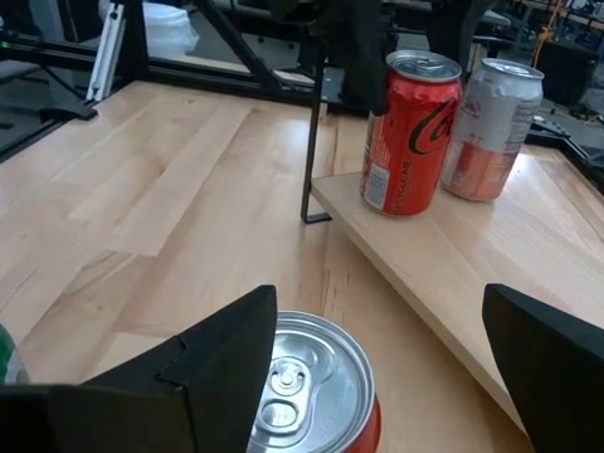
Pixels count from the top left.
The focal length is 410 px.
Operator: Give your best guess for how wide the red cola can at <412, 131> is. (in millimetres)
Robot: Approximately 64 mm.
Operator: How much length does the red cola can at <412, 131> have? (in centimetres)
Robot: close to 13.5 cm
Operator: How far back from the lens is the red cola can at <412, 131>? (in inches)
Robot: Close to 12.1 in.
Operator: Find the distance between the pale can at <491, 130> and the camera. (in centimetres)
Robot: I'd say 36.0 cm.
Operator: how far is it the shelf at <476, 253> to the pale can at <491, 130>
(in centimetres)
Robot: ~11.3 cm
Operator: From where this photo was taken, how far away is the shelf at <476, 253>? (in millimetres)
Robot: Depth: 333 mm.
